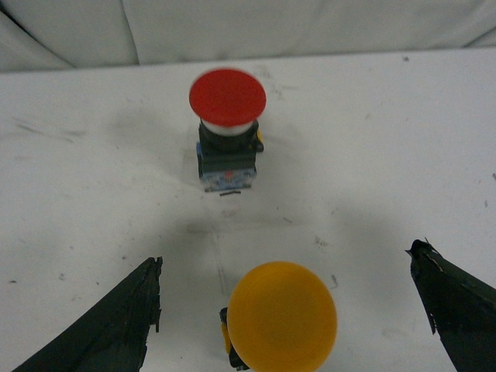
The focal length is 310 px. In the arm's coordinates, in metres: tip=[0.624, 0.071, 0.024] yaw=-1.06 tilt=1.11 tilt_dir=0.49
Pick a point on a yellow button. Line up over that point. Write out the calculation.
Yellow button: at (281, 310)
Going straight down, the gripper lands at: (268, 272)
Error right in the image ≈ 0.004 m
Error up in the image ≈ -0.014 m
Image right, in the arm's axes = (cos(yaw), sin(yaw)) = (cos(-1.06), sin(-1.06)) = (0.489, -0.872)
Image up, in the arm's axes = (-sin(yaw), cos(yaw)) = (0.872, 0.489)
Move = error right · image right + error up · image up = 0.004 · (0.489, -0.872) + (-0.014) · (0.872, 0.489) = (-0.010, -0.010) m
Target = tip + move = (0.624, 0.071) + (-0.010, -0.010) = (0.614, 0.061) m
Length of the move = √((-0.010)² + (-0.010)²) = 0.014 m
Lined up to begin with (within 0.02 m)? 0.014 < 0.02, so yes
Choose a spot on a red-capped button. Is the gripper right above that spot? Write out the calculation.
Red-capped button: at (228, 98)
Going straight down, the gripper lands at: (268, 272)
Error right in the image ≈ -0.020 m
Error up in the image ≈ 0.086 m
Image right, in the arm's axes = (cos(yaw), sin(yaw)) = (cos(-1.06), sin(-1.06)) = (0.489, -0.872)
Image up, in the arm's axes = (-sin(yaw), cos(yaw)) = (0.872, 0.489)
Move = error right · image right + error up · image up = -0.020 · (0.489, -0.872) + 0.086 · (0.872, 0.489) = (0.065, 0.059) m
Target = tip + move = (0.624, 0.071) + (0.065, 0.059) = (0.689, 0.130) m
Length of the move = √(0.065² + 0.059²) = 0.088 m
Lined up (within 0.02 m)? 0.088 ≥ 0.02, so no
